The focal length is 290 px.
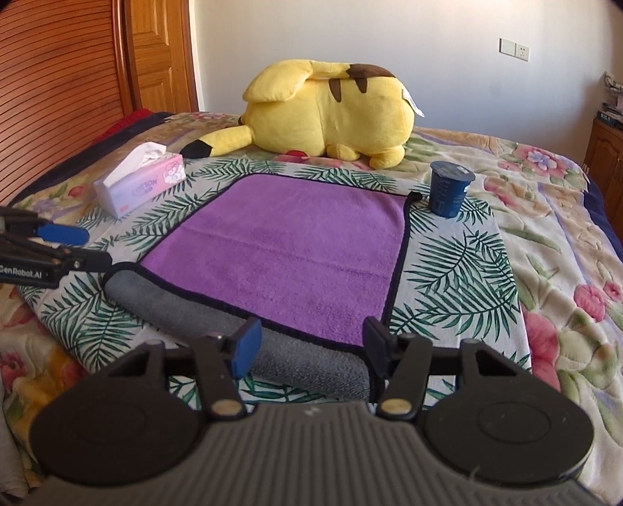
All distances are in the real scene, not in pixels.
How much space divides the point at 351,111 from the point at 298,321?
0.46 metres

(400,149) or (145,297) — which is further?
(400,149)

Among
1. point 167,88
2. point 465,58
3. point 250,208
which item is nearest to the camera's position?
point 250,208

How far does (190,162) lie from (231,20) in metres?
1.48

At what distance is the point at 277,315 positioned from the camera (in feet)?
0.82

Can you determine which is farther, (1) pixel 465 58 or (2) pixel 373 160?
(1) pixel 465 58

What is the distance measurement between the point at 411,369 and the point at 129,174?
482mm

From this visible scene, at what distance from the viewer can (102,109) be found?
65.7 cm

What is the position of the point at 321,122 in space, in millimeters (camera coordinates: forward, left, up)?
(562, -19, 280)

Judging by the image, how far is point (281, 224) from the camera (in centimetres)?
36.0

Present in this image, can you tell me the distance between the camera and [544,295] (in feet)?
0.94

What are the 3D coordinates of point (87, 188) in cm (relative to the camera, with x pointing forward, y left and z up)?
(50.5, 52.2, 15.5)

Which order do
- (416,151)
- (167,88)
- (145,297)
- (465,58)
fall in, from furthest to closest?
(167,88) → (465,58) → (416,151) → (145,297)

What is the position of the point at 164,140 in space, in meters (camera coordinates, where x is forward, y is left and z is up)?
(0.690, 0.417, 0.322)

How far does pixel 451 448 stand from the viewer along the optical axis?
0.04m

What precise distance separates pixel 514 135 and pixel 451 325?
60.41 inches

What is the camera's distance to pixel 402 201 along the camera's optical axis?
40.5cm

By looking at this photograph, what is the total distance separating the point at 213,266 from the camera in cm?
30.0

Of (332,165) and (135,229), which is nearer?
(135,229)

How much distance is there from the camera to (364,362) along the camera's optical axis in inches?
7.58

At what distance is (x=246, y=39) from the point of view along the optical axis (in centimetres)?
135.8

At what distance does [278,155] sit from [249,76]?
4.317ft

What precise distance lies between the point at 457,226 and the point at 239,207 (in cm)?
30.8
